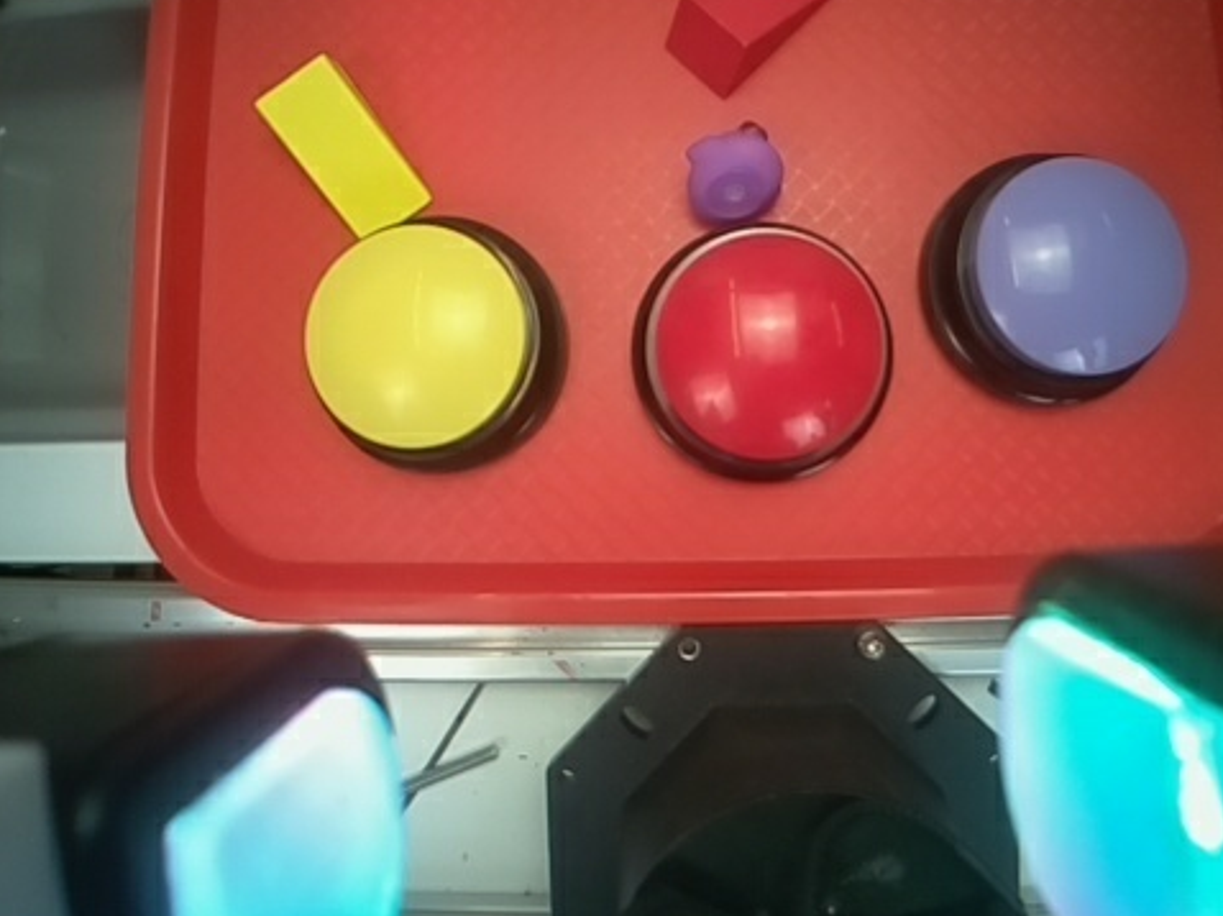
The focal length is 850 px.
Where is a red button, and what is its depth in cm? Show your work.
Position in the image: (763, 351)
Endpoints: (699, 245), (831, 459)
Size in the image = sqrt((831 - 699)^2 + (459 - 245)^2) = 251 px
Physical size: about 7.9 cm
Depth = focal length * physical size / size in the image = 850 * 7.9 / 251 = 26.8 cm
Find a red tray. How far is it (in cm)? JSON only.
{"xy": [213, 500], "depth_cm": 28.7}
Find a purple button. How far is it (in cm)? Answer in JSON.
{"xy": [1063, 275], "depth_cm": 26.4}
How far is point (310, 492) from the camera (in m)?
0.288
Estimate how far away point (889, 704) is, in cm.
26.3
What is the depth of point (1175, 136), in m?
0.305
